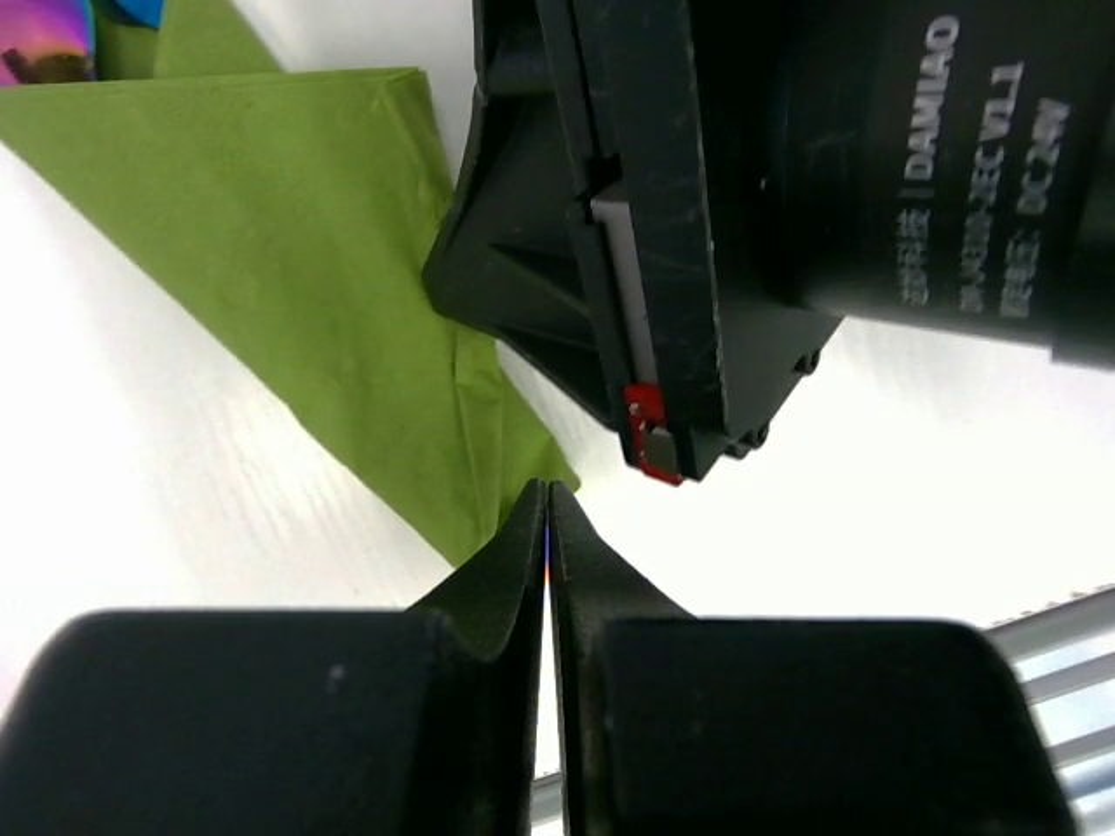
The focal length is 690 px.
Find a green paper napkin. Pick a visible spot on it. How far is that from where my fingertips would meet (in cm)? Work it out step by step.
Where the fingertips would meet: pixel (543, 505), depth ≈ 14.9 cm
Green paper napkin: pixel (281, 199), depth ≈ 17.5 cm
Forward = object depth - fingertip depth = 17.5 - 14.9 = 2.6 cm
Right of the fingertips ≈ -6.8 cm
Down from the fingertips ≈ -7.5 cm
Distance = √(forward² + right² + down²) = √(2.6² + (-6.8)² + (-7.5)²) = 10.5 cm
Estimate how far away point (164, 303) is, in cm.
19.6
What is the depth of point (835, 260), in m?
0.078
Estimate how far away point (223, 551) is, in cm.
21.3
